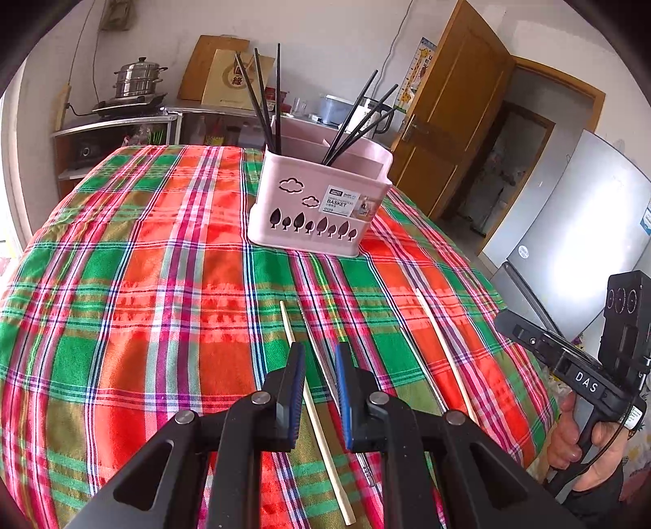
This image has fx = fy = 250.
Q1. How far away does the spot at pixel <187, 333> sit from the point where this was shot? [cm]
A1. 17.7 cm

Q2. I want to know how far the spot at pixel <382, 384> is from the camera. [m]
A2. 0.205 m

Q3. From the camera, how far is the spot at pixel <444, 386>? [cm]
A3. 22.1 cm

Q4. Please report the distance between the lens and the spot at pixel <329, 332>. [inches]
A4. 8.9 in

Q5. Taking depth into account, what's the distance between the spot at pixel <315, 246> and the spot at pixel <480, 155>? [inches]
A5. 134.2 in

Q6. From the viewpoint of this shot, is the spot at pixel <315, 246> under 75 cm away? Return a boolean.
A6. true

